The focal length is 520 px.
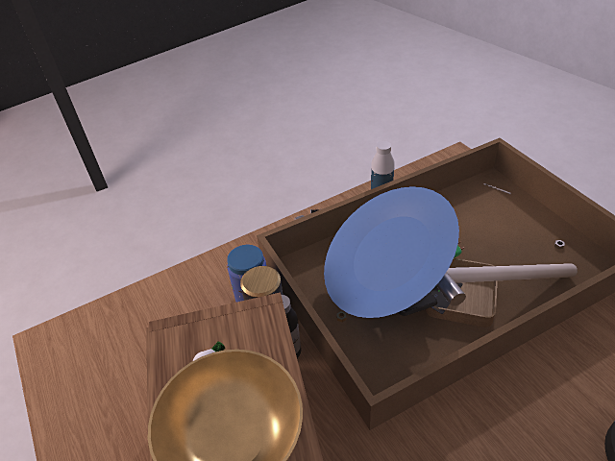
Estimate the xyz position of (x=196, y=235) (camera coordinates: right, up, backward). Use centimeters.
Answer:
(-46.0, -2.2, -216.2)

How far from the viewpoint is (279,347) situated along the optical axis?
67.4 cm

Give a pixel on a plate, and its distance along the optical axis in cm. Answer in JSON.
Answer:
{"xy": [391, 252], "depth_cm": 89.7}

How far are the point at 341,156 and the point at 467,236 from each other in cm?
149.5

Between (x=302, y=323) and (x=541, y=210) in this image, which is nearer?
(x=302, y=323)

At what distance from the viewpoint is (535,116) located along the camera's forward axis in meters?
2.63

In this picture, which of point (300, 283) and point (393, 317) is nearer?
point (393, 317)

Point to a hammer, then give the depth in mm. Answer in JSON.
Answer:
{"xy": [497, 275], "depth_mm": 871}

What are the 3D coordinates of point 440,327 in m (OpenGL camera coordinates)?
(0.231, -0.169, -0.904)

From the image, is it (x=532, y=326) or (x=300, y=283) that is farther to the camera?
(x=300, y=283)

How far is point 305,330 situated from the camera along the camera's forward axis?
0.92 metres

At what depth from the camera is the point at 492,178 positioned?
3.887ft

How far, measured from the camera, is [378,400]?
73.9 cm

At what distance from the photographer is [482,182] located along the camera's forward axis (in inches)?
46.26

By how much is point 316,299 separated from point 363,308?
0.14m

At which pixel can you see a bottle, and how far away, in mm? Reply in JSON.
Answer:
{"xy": [382, 165], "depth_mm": 1077}

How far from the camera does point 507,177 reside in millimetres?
1180

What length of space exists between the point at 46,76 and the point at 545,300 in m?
1.93

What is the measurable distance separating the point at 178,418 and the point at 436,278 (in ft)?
1.40

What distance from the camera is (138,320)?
0.96 m
